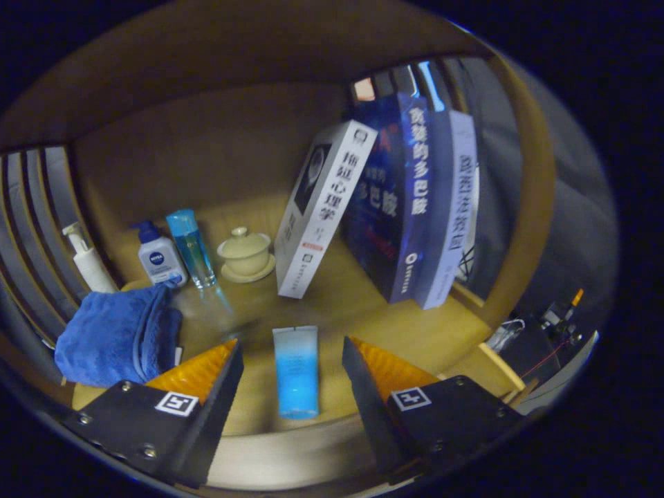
distance camera the blue-and-white tube
Tell me briefly.
Answer: 6.3 inches or so.
Point to a folded blue towel.
Answer: <115, 335>
please estimate depth for the wooden countertop near <440, 332>
Answer in a sentence.
Answer: Its depth is about 8.6 inches.
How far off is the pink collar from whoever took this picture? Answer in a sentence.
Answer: This photo doesn't show any pink collar.
Find a lotion bottle and give the pixel.
Answer: <160, 256>
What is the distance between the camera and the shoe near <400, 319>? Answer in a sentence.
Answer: This image doesn't seem to have a shoe in it.
Is it more than 20 inches from the camera to the spot at <171, 125>? Reply YES or NO.
Answer: NO
